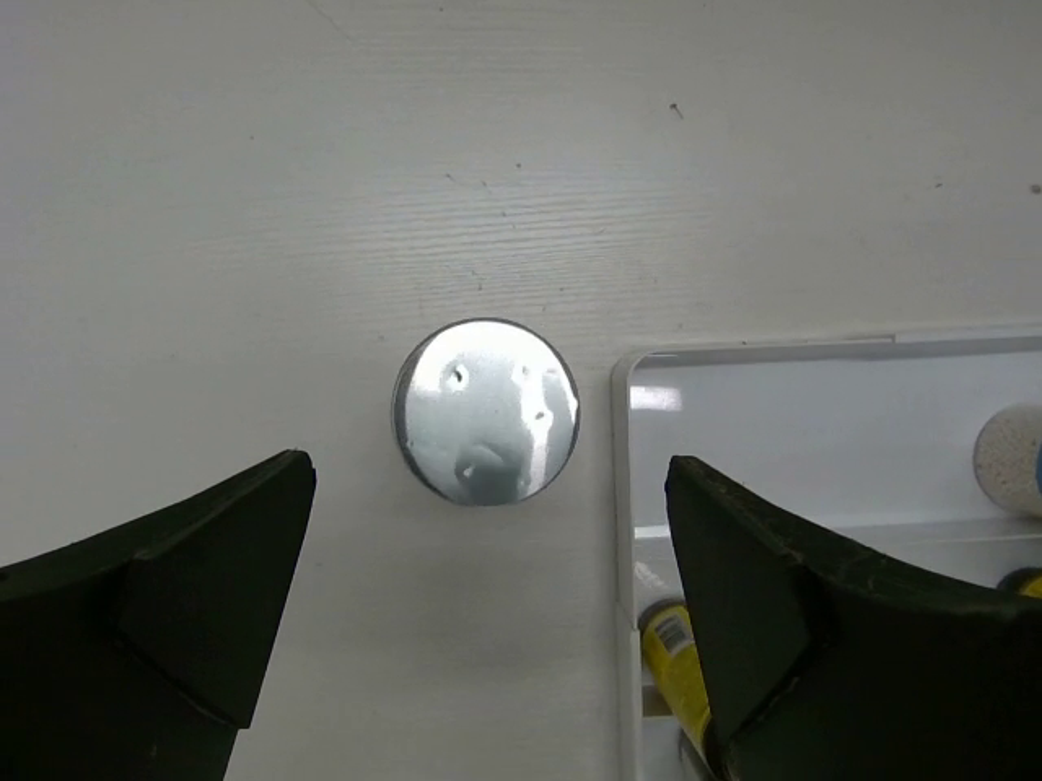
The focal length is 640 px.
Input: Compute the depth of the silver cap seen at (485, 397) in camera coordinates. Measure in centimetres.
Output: approx. 18.9 centimetres
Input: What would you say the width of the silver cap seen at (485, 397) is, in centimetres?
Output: approx. 5.5 centimetres
